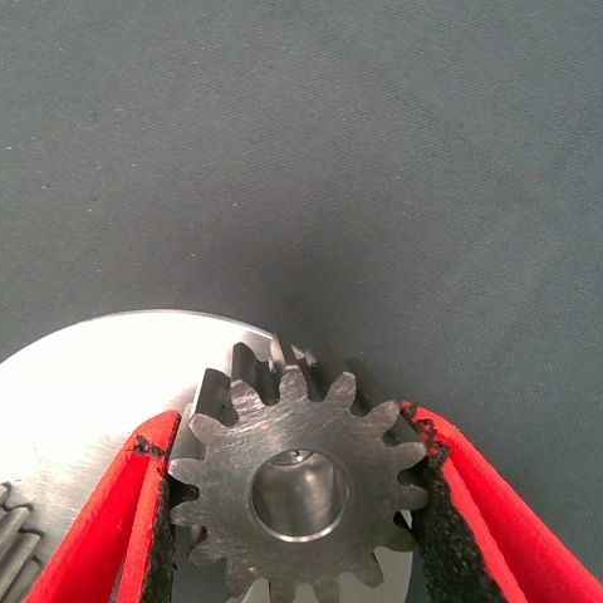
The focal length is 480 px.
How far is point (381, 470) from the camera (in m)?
0.075
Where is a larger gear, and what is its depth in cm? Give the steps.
Pixel: (299, 478)
Opposite edges: (199, 447), (412, 509)
Apparent span = sqrt((412 - 199)^2 + (509 - 447)^2) = 222 px
True span ≈ 3.5 cm
Distance = focal length * true span / apparent span = 480 * 3.5 / 222 = 7.6 cm
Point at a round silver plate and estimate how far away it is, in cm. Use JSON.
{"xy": [43, 426], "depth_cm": 12.2}
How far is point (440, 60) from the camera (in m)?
0.122
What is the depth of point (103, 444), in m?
0.123
